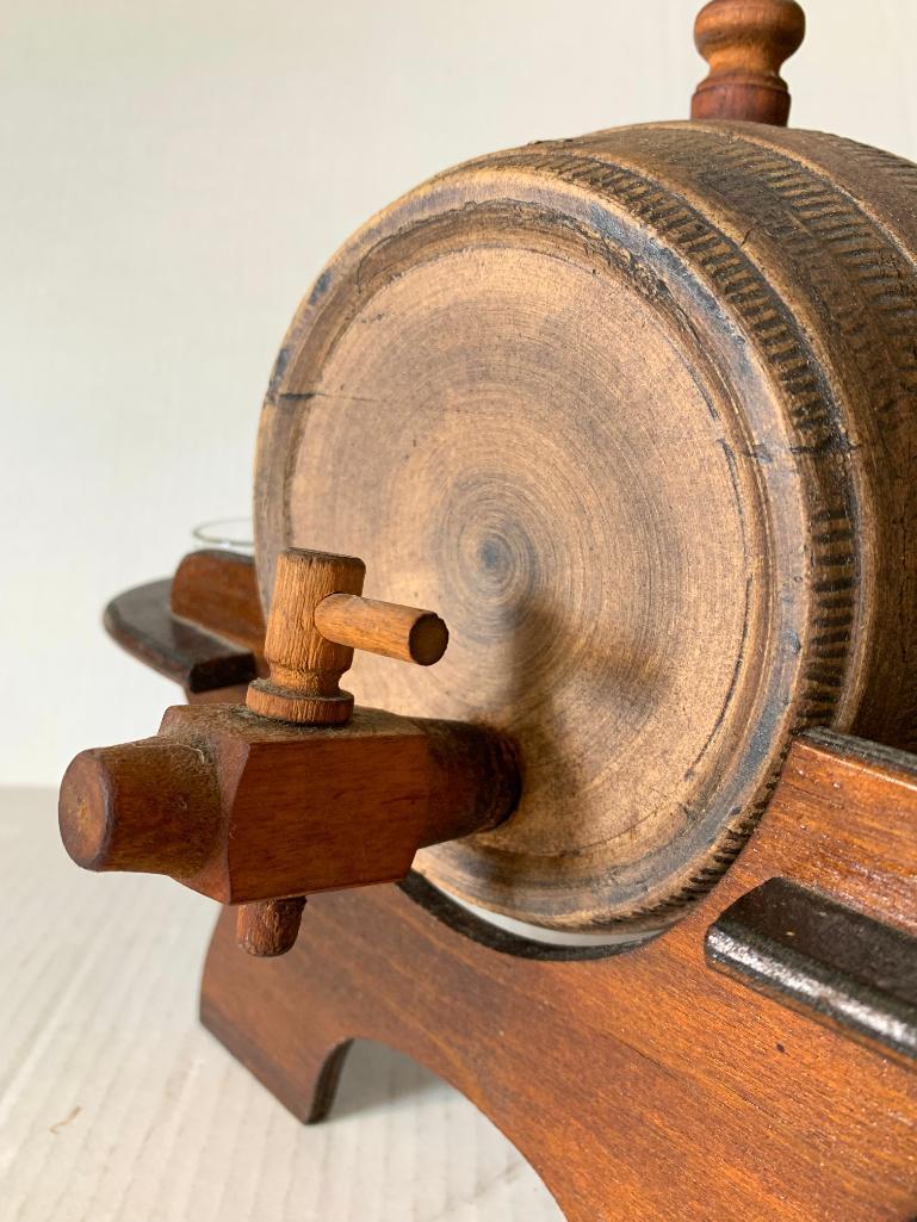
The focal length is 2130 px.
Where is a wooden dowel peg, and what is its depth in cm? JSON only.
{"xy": [304, 643], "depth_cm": 35.8}
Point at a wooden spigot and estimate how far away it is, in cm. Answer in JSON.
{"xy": [291, 768], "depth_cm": 34.5}
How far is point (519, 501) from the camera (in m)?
0.377
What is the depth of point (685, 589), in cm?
34.8
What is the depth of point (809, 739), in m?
0.330
